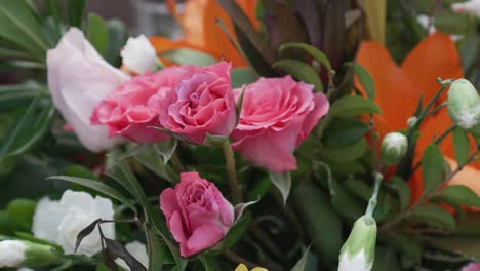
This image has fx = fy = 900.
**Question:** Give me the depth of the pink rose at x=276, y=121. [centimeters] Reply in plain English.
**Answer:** The camera is separated from the pink rose at x=276, y=121 by 42.4 centimeters.

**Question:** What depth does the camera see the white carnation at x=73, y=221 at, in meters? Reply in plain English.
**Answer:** In this image, the depth of the white carnation at x=73, y=221 is roughly 0.444 meters.

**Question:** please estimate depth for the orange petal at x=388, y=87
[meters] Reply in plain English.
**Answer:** From the viewpoint of this photo, the orange petal at x=388, y=87 is 0.518 meters away.

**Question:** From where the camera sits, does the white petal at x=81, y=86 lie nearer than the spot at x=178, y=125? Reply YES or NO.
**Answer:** NO

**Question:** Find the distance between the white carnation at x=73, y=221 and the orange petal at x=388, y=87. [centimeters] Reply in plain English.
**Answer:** The direct distance between the white carnation at x=73, y=221 and the orange petal at x=388, y=87 works out to 19.7 centimeters.

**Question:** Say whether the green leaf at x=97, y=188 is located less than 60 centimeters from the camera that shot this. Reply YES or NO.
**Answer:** YES

